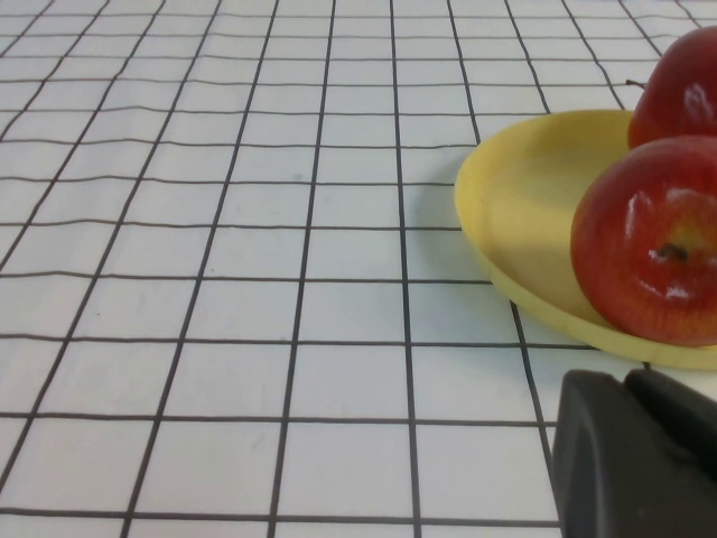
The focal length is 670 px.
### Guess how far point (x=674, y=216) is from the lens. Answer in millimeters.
About 245 mm.

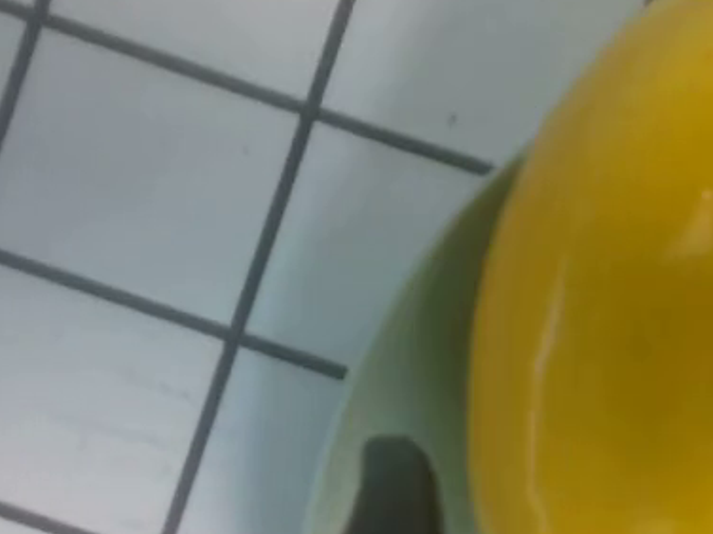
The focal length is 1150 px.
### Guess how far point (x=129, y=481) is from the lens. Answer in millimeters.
About 188 mm.

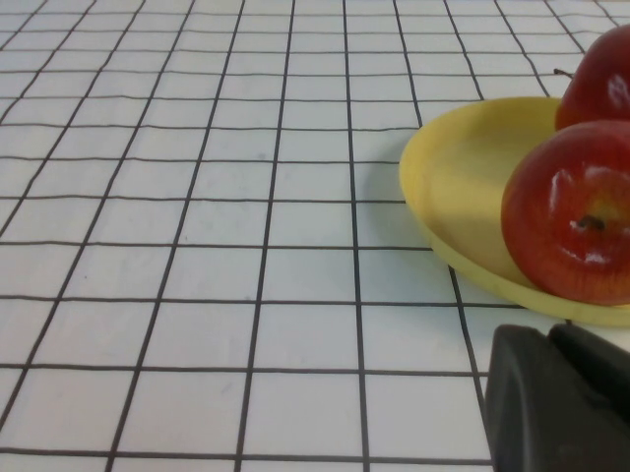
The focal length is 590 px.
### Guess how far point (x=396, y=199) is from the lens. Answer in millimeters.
About 348 mm.

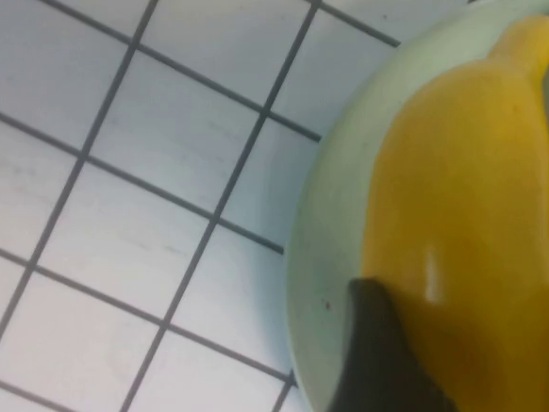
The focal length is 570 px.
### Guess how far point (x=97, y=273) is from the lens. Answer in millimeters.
About 193 mm.

